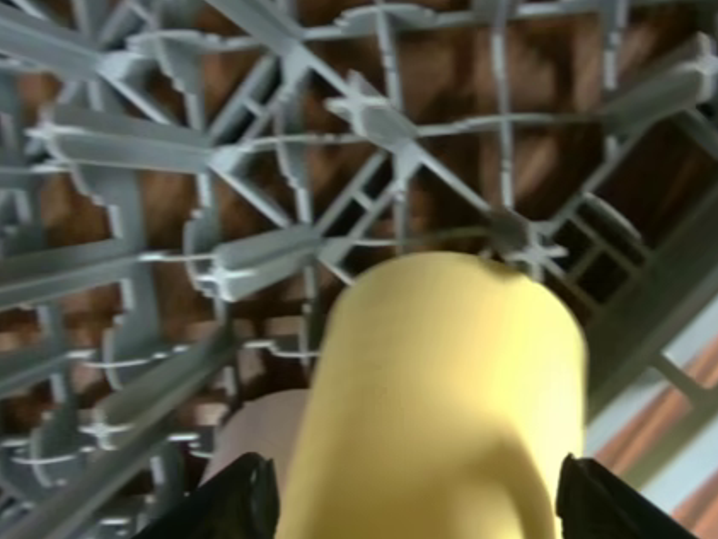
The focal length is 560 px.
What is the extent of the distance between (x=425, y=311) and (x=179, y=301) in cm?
14.1

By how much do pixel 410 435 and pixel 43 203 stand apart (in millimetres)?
195

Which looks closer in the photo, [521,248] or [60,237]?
[521,248]

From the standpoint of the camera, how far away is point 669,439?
4.82 inches

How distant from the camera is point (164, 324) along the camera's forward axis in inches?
9.51

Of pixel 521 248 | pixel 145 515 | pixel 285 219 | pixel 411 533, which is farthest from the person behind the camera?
pixel 145 515

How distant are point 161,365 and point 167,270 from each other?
0.158ft

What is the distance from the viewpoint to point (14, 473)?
0.254 metres

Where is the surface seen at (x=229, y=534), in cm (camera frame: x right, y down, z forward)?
(-1.7, 3.6, 7.6)

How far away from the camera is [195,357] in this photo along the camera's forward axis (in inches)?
8.48

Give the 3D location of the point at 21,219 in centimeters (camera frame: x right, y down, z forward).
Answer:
(-13.3, -2.0, 23.3)

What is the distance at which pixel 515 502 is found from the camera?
0.098 metres

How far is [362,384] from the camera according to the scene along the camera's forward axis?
11.9 centimetres

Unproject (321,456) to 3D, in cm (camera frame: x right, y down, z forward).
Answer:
(-0.7, 3.8, 11.2)

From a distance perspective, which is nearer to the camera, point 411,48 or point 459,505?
point 459,505

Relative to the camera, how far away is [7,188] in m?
0.217

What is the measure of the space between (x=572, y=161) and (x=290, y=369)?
0.138m

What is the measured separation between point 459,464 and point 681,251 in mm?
133

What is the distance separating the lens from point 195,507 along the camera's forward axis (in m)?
0.071

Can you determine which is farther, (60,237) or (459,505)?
(60,237)

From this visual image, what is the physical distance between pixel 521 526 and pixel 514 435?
0.017 metres

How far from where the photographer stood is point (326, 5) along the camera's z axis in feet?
0.674

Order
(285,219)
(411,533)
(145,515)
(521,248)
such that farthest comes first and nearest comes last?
(145,515), (285,219), (521,248), (411,533)
